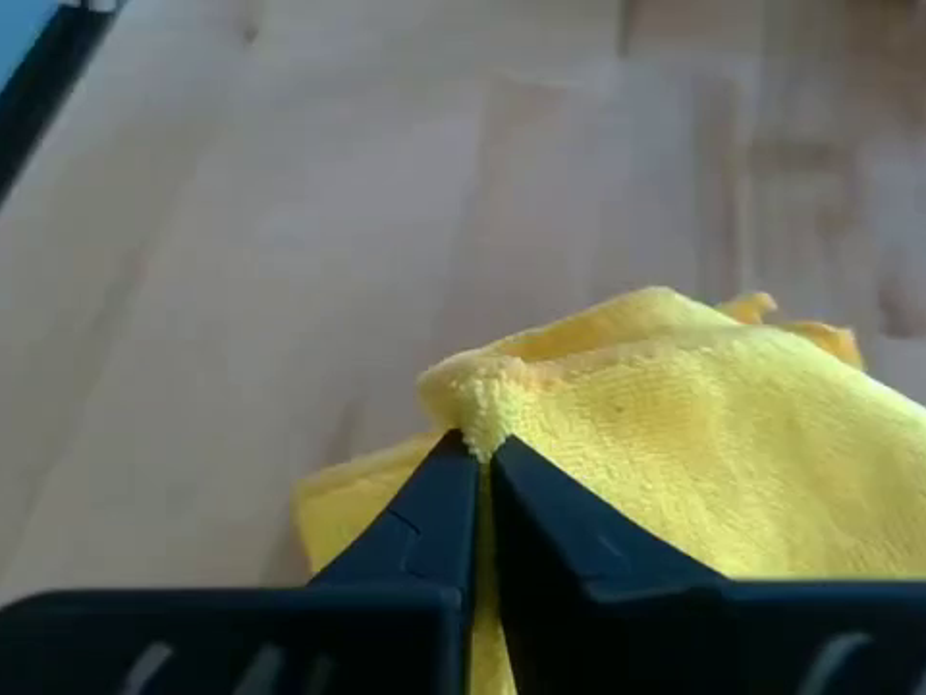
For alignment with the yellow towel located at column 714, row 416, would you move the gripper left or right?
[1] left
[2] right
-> 2
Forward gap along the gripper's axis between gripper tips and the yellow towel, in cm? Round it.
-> 2 cm
